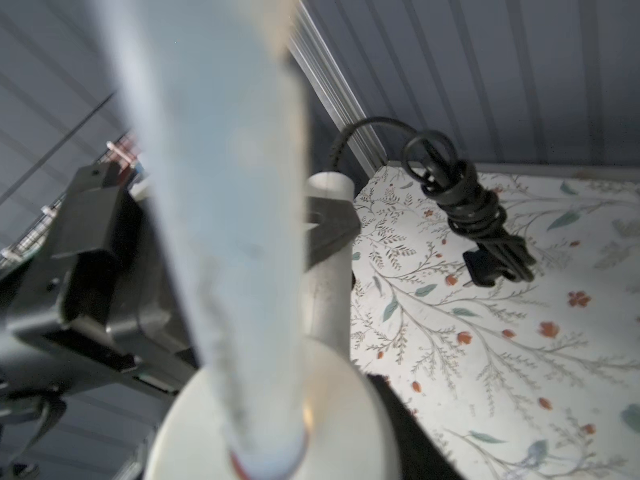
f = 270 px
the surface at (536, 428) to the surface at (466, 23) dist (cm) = 42.7
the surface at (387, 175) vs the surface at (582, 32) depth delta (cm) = 31.0
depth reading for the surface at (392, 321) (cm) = 38.2
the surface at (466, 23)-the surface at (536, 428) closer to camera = surface at (536, 428)
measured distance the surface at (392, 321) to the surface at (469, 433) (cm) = 13.9
